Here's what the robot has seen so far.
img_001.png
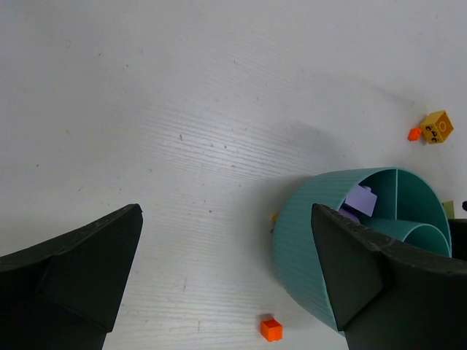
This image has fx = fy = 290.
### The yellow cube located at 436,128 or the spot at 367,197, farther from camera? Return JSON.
{"result": "yellow cube located at 436,128"}

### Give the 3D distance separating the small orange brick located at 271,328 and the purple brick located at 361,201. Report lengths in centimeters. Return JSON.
{"result_cm": 15.2}

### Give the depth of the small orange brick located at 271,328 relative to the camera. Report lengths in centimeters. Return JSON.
{"result_cm": 27.5}

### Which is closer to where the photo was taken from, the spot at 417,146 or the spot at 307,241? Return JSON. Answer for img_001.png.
{"result": "spot at 307,241"}

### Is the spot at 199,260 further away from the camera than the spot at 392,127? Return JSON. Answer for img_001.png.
{"result": false}

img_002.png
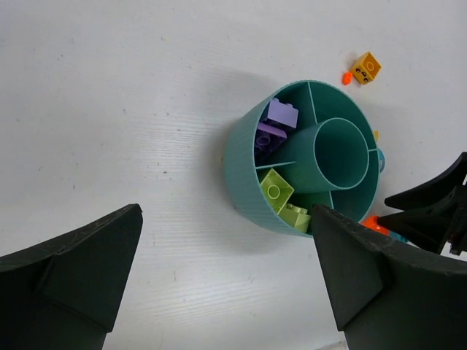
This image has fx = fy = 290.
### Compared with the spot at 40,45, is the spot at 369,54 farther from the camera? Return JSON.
{"result": true}

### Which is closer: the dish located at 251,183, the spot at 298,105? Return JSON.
{"result": "dish located at 251,183"}

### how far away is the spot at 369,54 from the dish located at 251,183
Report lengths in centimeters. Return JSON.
{"result_cm": 31.3}

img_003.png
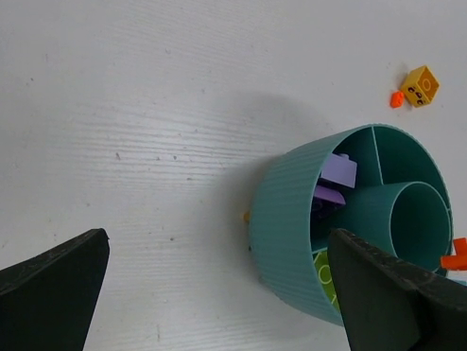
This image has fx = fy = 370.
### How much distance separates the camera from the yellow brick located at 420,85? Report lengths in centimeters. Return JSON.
{"result_cm": 41.8}

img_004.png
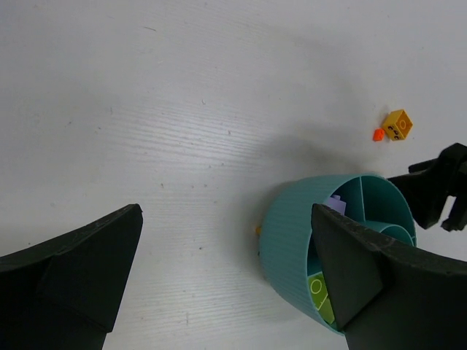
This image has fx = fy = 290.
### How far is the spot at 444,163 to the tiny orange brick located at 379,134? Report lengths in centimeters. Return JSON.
{"result_cm": 14.5}

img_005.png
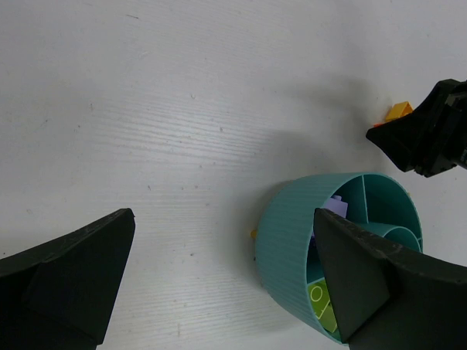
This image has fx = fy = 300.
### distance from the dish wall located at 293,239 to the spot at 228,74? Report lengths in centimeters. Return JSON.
{"result_cm": 17.3}

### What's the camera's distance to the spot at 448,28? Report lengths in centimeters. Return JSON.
{"result_cm": 49.2}

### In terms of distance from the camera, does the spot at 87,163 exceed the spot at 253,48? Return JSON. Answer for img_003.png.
{"result": false}

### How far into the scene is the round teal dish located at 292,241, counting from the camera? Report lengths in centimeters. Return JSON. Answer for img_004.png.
{"result_cm": 24.4}

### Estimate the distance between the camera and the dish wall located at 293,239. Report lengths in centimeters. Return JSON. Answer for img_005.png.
{"result_cm": 23.2}

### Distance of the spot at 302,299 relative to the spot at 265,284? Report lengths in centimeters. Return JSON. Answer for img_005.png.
{"result_cm": 5.7}

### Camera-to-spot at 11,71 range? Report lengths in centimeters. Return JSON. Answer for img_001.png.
{"result_cm": 20.8}

